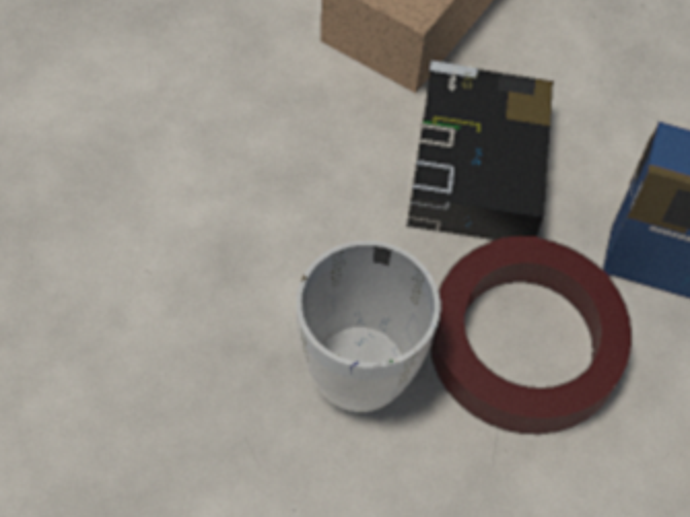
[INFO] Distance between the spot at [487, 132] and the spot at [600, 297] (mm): 121
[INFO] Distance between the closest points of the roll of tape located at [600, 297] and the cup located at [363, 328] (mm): 9
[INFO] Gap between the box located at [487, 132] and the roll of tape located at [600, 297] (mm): 8
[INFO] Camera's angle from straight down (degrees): 30
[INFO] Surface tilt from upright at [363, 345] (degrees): 90
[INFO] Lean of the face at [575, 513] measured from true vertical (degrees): 90
